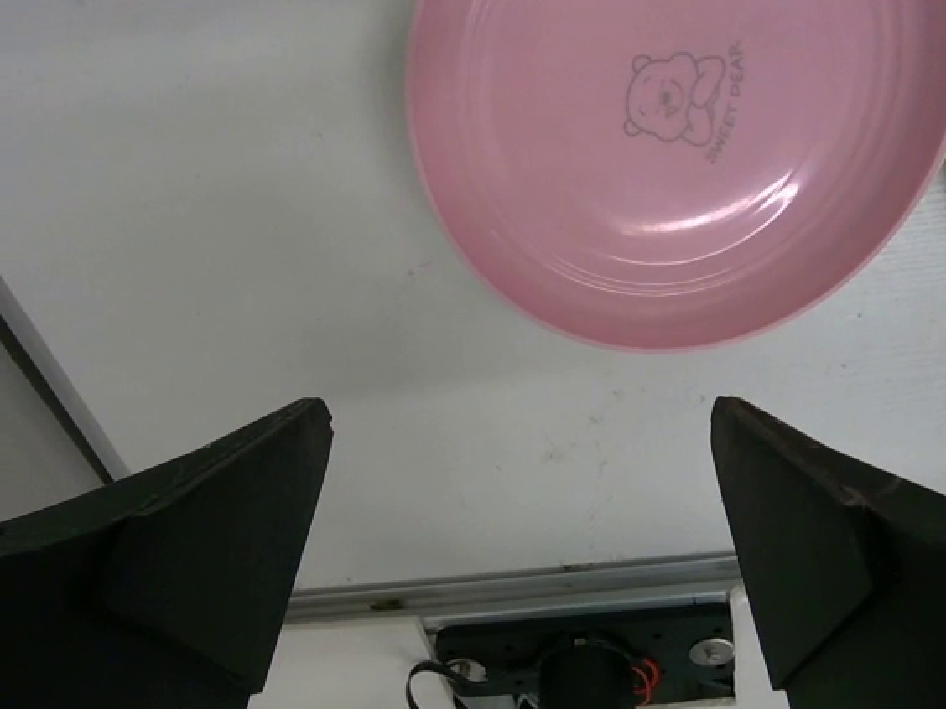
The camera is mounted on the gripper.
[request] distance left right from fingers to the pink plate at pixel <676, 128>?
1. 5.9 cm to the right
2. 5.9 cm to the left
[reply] 1
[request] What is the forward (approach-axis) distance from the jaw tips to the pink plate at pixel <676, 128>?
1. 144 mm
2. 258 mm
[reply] 1
